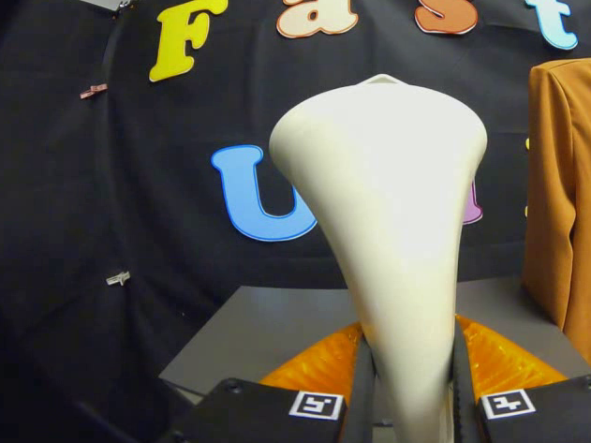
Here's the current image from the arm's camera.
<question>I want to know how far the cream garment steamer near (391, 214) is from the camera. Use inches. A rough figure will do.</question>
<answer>roughly 4 inches</answer>
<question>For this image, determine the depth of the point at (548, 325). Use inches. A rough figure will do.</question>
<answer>roughly 11 inches</answer>
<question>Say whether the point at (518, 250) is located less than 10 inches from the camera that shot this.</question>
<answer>no</answer>
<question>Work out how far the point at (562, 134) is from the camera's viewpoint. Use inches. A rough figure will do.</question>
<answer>roughly 9 inches</answer>
